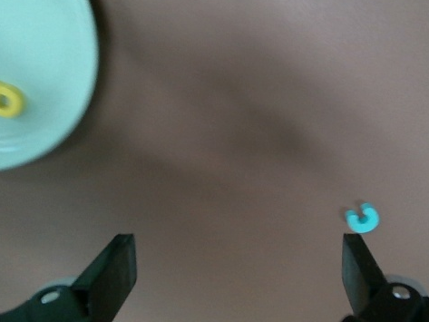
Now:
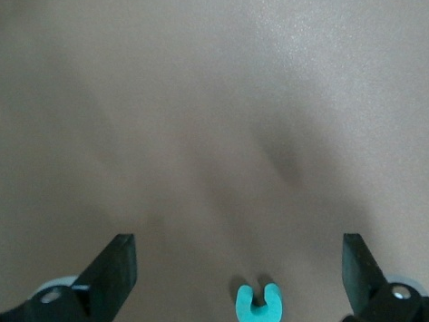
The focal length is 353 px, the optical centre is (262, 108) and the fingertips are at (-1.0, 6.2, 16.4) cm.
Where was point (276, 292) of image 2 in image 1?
[371, 207]
